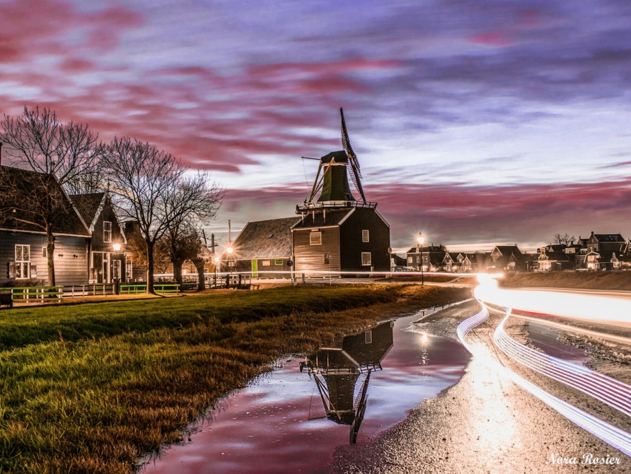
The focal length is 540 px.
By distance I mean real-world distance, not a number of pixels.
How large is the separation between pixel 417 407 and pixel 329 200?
57.5 meters

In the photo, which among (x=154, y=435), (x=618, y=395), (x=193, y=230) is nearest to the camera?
(x=154, y=435)

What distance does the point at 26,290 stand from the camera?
1178 inches

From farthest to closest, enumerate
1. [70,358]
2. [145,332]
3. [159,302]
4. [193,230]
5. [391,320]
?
1. [193,230]
2. [159,302]
3. [391,320]
4. [145,332]
5. [70,358]

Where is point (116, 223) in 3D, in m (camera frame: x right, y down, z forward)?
(-17.74, -1.20, 48.09)

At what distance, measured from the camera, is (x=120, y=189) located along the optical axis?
39.6 m

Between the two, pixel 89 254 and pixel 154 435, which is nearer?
pixel 154 435

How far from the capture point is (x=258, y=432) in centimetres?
672

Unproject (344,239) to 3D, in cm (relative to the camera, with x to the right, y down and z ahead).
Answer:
(311, 23, 5856)

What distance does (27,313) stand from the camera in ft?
64.0

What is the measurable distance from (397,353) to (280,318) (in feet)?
24.0

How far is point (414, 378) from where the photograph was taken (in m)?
9.65

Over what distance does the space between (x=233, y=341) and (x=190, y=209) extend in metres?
28.8

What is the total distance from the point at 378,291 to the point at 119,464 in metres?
30.0

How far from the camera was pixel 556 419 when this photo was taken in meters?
6.57

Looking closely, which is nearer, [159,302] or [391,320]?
[391,320]

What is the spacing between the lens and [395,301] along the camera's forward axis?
31.3 meters

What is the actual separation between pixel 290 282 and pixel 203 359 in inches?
1662

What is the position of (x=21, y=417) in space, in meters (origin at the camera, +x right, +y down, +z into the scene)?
(-3.78, 2.32, 6.94)

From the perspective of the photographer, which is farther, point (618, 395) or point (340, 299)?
point (340, 299)

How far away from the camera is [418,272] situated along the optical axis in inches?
2439

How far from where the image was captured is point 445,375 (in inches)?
385

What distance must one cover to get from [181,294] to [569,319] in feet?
85.2
